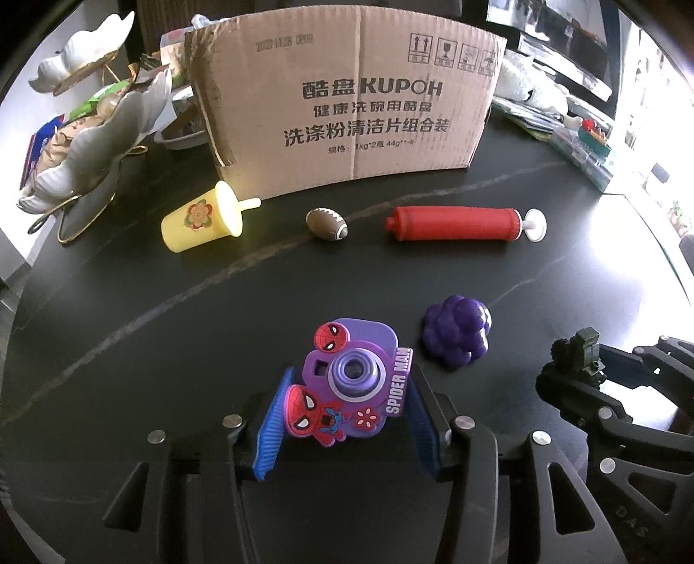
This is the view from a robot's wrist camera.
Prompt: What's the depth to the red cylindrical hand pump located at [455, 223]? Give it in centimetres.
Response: 16.7 cm

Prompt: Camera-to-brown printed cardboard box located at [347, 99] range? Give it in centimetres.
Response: 14.3 cm

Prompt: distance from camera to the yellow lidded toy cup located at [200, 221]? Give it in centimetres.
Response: 15.6 cm

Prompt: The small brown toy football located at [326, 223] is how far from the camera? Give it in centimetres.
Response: 16.7 cm

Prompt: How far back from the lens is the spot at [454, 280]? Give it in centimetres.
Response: 16.6 cm

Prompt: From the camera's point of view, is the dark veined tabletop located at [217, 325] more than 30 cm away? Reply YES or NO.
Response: NO

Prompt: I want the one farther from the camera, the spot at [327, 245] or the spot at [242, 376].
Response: the spot at [327, 245]

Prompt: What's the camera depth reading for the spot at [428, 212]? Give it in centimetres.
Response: 16.6 cm

